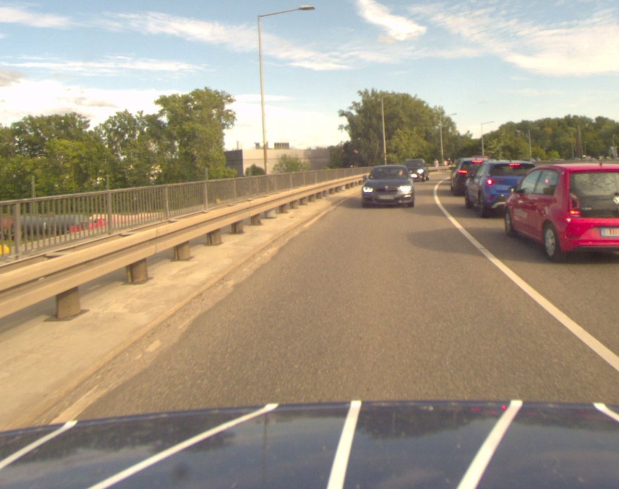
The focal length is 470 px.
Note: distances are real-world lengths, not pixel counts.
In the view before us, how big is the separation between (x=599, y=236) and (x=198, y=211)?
11.2 m

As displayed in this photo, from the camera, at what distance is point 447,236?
33.3ft

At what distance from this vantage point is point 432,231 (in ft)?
35.9

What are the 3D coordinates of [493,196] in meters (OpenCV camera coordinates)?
(4.69, -1.18, 11.61)

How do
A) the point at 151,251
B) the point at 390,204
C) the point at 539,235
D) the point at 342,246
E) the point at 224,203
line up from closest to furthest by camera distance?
the point at 151,251 → the point at 539,235 → the point at 342,246 → the point at 224,203 → the point at 390,204

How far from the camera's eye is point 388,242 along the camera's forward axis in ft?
31.8

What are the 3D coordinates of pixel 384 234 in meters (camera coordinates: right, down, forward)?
(1.73, -0.21, 10.70)

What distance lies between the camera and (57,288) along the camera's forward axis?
424 cm

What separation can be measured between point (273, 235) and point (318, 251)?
1.86 meters

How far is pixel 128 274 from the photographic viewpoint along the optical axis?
5.43 meters

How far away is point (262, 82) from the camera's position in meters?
21.4

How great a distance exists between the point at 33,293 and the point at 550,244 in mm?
6346

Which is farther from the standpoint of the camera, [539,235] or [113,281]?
[539,235]

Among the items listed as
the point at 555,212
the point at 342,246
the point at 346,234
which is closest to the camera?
the point at 555,212

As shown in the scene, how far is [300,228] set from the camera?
39.6 ft

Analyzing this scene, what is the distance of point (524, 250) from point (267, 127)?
15520 millimetres

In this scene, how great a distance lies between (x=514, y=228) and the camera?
8.66 meters

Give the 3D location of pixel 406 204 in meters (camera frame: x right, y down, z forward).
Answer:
(3.48, -1.40, 16.54)

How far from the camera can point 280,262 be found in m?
8.07

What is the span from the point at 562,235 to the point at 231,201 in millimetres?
12548

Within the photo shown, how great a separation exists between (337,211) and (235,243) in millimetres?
6431

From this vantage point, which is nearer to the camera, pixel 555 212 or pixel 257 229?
pixel 555 212

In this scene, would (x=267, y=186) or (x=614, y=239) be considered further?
(x=267, y=186)
